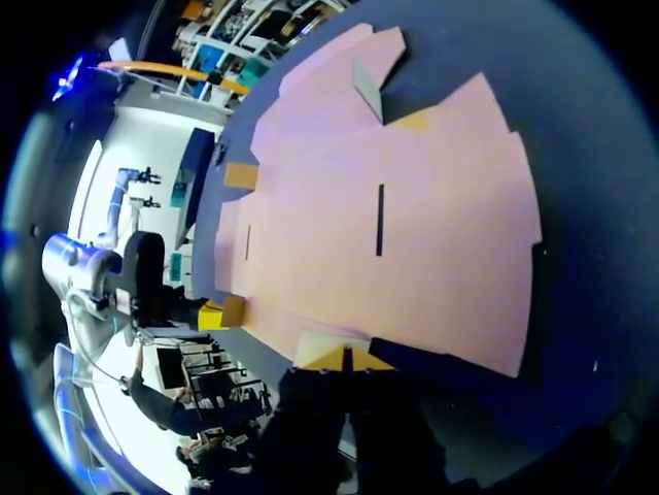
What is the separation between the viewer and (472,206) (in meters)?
0.09

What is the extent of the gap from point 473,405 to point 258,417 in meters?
2.56

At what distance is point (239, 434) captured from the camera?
67.94 inches

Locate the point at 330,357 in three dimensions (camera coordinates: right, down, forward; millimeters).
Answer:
(-7, 42, 93)

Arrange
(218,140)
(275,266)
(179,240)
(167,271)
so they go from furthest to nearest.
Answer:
(167,271) > (179,240) > (218,140) > (275,266)

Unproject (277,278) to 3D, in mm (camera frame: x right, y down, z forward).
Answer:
(-63, 13, 194)

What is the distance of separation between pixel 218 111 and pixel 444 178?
3.83 m

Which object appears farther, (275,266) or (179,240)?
(179,240)

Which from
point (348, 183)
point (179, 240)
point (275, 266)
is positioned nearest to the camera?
point (348, 183)

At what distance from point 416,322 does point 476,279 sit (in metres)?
0.04

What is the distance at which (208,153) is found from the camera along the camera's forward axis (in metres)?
1.06

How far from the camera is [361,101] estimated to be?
14.1cm

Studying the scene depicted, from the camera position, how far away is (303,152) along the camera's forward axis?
0.19 metres

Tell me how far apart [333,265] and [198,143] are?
1.50 meters

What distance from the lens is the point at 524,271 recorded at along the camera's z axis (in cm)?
7.1

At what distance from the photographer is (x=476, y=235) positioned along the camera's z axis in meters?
0.09

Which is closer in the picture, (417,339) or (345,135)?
(417,339)

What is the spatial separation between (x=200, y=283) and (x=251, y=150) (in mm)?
369

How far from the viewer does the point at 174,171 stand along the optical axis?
84.83 inches

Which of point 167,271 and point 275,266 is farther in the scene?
point 167,271

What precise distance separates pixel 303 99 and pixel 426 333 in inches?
10.99

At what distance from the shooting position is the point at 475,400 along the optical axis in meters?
0.07

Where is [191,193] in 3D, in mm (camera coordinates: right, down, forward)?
(-929, -433, 1008)
